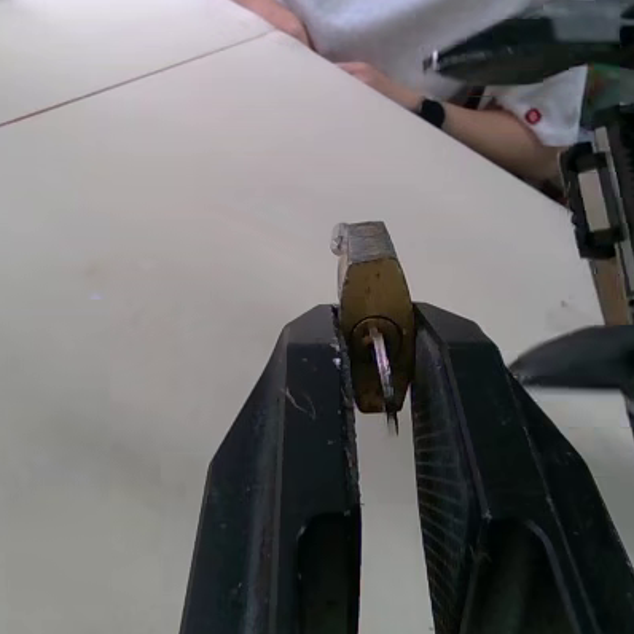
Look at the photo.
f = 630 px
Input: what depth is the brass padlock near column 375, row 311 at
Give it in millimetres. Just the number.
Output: 95
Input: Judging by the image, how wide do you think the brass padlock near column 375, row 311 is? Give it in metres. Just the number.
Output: 0.011
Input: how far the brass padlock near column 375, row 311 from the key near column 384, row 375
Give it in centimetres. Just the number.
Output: 1.0
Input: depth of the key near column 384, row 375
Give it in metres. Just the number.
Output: 0.090
